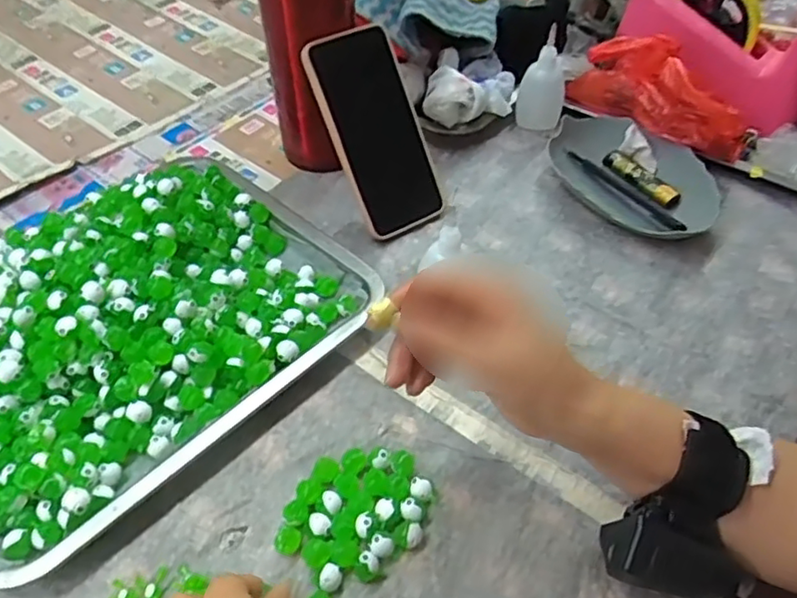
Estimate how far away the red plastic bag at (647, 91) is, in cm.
59.9
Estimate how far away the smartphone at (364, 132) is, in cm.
52.7
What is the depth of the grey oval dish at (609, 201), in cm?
58.2
